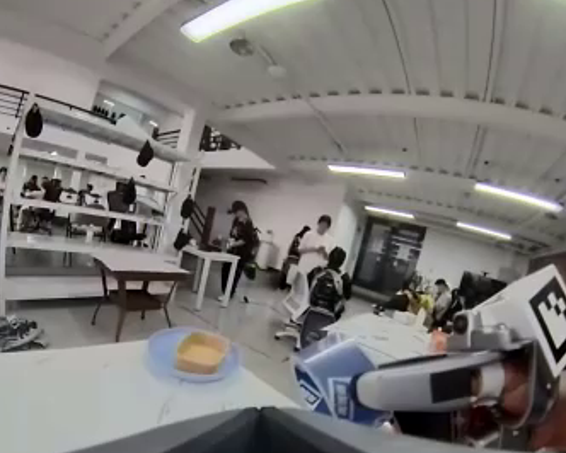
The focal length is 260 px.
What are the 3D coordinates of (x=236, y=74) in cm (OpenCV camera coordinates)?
(-51.4, -185.7, 296.8)

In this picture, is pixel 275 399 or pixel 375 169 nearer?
pixel 275 399

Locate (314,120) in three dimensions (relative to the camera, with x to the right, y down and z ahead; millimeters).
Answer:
(466, -1548, 3756)

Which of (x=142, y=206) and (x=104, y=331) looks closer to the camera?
(x=104, y=331)

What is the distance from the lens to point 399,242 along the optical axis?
5.69 m

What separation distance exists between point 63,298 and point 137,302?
4.078 feet

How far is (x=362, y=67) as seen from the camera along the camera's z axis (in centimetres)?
238.7

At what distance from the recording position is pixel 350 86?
2.75 m

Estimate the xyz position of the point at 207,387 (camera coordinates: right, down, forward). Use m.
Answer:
(-0.165, 0.355, 0.479)

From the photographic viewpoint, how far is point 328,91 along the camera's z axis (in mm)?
2961

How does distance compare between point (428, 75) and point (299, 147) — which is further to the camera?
point (299, 147)

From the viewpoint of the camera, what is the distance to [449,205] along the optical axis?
5313 millimetres

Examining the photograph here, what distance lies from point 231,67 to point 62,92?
6517mm

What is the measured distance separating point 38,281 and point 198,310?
1.90 metres

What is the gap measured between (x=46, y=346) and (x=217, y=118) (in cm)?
365.6

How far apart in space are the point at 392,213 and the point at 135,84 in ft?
17.79

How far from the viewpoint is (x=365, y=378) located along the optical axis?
0.487ft

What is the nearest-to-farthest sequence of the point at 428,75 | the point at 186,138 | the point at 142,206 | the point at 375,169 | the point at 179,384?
the point at 179,384, the point at 428,75, the point at 142,206, the point at 186,138, the point at 375,169

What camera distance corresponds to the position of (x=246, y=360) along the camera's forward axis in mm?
2070

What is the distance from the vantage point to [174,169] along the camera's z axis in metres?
3.39

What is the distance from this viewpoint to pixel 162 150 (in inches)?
114.23

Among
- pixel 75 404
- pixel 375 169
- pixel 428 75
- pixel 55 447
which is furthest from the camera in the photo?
pixel 375 169

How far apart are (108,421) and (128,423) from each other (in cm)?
3.6
